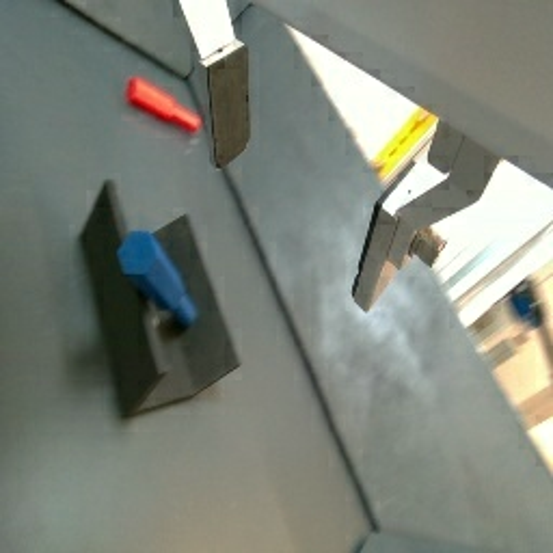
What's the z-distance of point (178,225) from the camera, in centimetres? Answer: about 31.1 cm
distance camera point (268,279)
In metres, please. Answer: about 0.443 m
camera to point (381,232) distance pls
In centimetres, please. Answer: about 14.3 cm
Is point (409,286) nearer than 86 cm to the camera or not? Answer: yes
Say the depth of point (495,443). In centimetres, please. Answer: about 38.1 cm
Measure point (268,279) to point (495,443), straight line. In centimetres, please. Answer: about 30.0 cm
